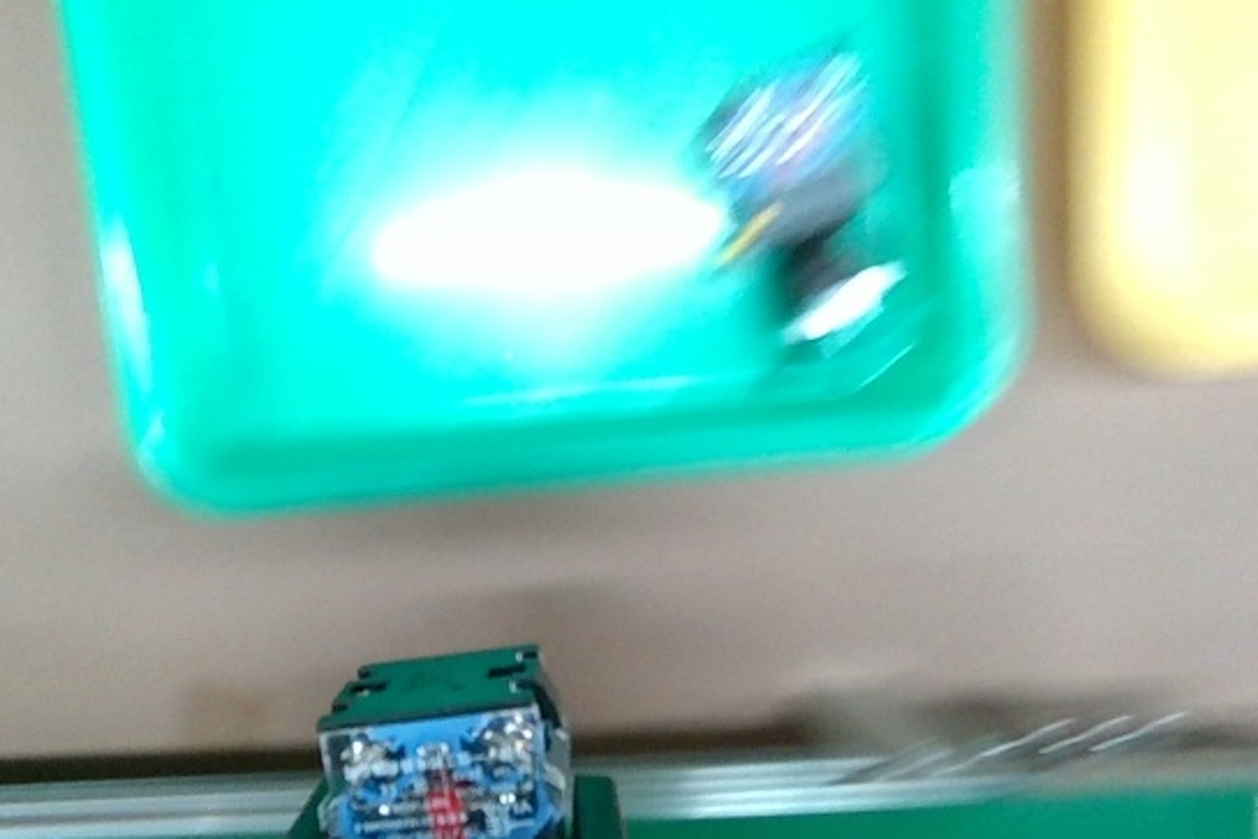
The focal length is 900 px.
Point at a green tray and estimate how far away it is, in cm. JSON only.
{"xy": [290, 102], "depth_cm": 26.7}
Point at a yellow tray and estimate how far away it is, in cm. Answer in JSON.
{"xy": [1168, 21], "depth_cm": 25.6}
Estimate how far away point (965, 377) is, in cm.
25.5
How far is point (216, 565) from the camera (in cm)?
29.0
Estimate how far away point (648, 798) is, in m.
0.23
